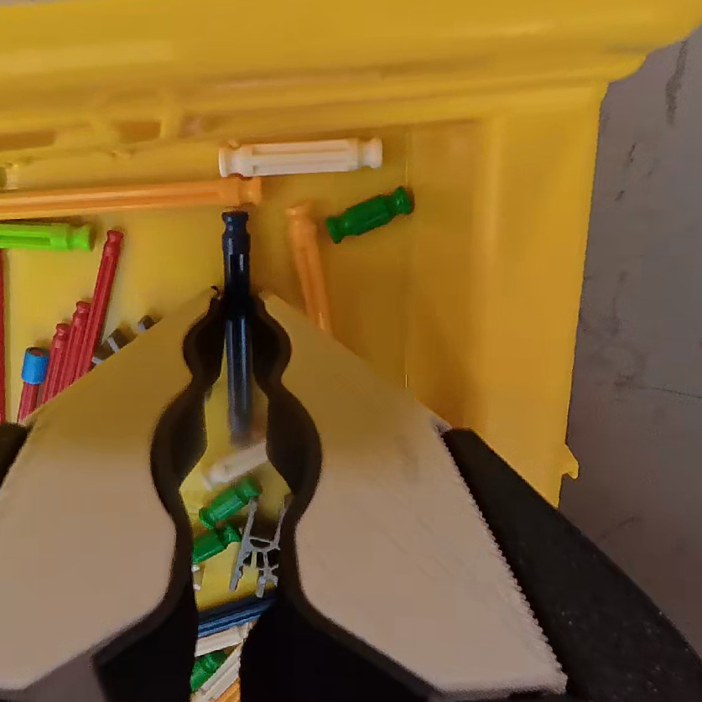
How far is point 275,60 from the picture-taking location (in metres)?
0.06

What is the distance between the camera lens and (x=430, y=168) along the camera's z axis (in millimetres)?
128

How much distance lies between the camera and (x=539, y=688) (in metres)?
0.07

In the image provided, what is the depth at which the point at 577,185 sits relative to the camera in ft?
0.33

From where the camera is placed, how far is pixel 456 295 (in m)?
0.12
